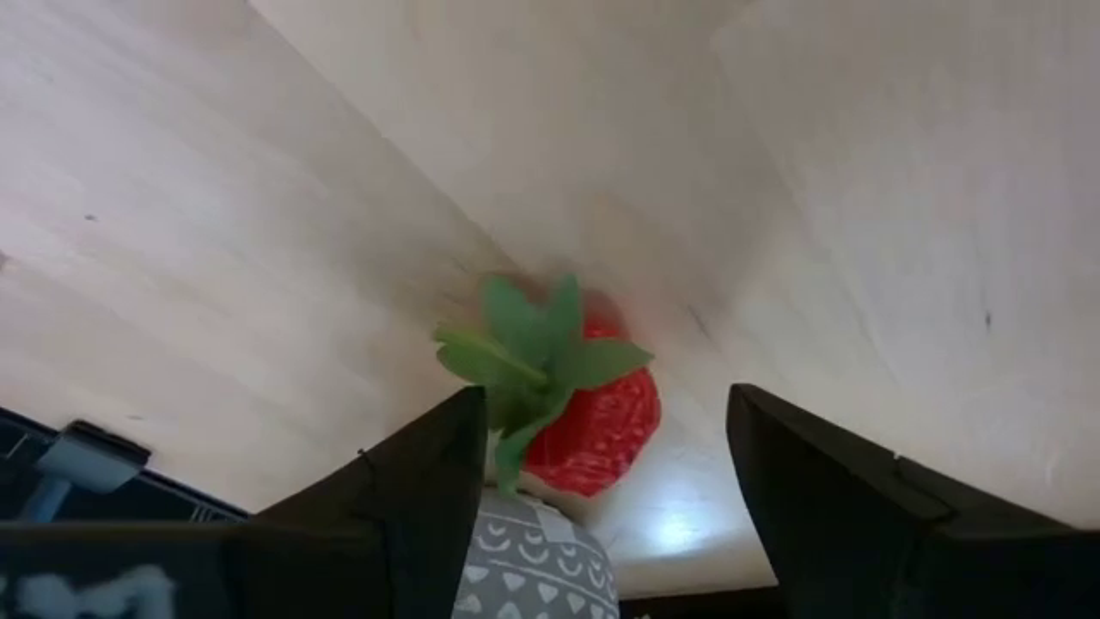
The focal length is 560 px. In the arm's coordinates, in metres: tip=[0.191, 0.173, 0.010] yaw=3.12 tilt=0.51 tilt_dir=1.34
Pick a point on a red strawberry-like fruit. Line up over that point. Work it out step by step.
Red strawberry-like fruit: at (581, 453)
Where the gripper would land: (606, 400)
Offset right in the image ≈ -0.004 m
Offset up in the image ≈ -0.010 m
Image right, in the arm's axes = (cos(yaw), sin(yaw)) = (cos(3.12), sin(3.12)) = (-1.000, 0.022)
Image up, in the arm's axes = (-sin(yaw), cos(yaw)) = (-0.022, -1.000)
Move = offset right · image right + offset up · image up = -0.004 · (-1.000, 0.022) + (-0.010) · (-0.022, -1.000) = (0.004, 0.010) m
Goal = tip + move = (0.191, 0.173) + (0.004, 0.010) = (0.195, 0.183) m
Length of the move = √(0.004² + 0.010²) = 0.011 m
Lined up before moving (within 0.02 m)? 0.011 < 0.02, so yes
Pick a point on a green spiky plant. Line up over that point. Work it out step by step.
Green spiky plant: at (533, 360)
Where the gripper would land: (606, 400)
Offset right in the image ≈ -0.015 m
Offset up in the image ≈ 0.002 m
Image right, in the arm's axes = (cos(yaw), sin(yaw)) = (cos(3.12), sin(3.12)) = (-1.000, 0.022)
Image up, in the arm's axes = (-sin(yaw), cos(yaw)) = (-0.022, -1.000)
Move = offset right · image right + offset up · image up = -0.015 · (-1.000, 0.022) + 0.002 · (-0.022, -1.000) = (0.015, -0.002) m
Goal = tip + move = (0.191, 0.173) + (0.015, -0.002) = (0.206, 0.171) m
Length of the move = √(0.015² + (-0.002)²) = 0.015 m
Lined up before moving (within 0.02 m)? 0.015 < 0.02, so yes
